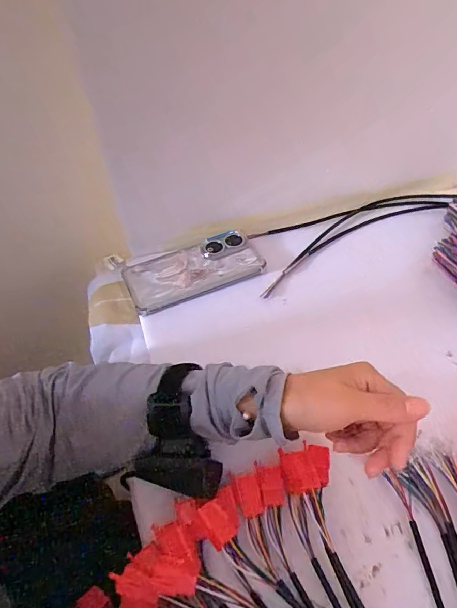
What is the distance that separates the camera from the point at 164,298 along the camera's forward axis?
470 millimetres

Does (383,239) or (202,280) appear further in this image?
(383,239)

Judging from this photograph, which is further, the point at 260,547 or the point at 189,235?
the point at 189,235

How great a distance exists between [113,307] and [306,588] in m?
0.336

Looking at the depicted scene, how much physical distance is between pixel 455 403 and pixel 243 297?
0.246 meters

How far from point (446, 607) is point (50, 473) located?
0.330 m

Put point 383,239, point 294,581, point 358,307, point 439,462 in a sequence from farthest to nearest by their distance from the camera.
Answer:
1. point 383,239
2. point 358,307
3. point 439,462
4. point 294,581

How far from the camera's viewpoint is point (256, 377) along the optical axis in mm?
317

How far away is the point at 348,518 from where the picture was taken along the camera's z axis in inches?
13.27

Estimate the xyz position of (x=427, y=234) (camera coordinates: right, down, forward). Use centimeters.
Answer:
(26.3, -9.2, 53.9)

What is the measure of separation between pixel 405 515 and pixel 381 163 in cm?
40.7

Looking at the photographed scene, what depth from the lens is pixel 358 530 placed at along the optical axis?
0.334 meters

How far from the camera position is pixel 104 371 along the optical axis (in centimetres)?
36.8

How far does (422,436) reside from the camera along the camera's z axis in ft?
1.236

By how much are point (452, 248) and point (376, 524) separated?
0.334m

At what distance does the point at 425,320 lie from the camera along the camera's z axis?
45.7cm

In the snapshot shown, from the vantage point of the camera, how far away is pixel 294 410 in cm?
29.8

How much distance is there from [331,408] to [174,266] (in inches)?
10.93

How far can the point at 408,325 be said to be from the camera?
45.4cm

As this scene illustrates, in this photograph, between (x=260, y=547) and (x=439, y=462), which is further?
(x=439, y=462)

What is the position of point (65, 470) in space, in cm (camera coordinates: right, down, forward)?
(-14.2, 14.6, 35.6)

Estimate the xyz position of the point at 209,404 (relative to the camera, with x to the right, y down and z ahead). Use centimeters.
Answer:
(-1.5, 7.9, 31.9)

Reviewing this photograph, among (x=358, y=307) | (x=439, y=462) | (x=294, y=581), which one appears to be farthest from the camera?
(x=358, y=307)
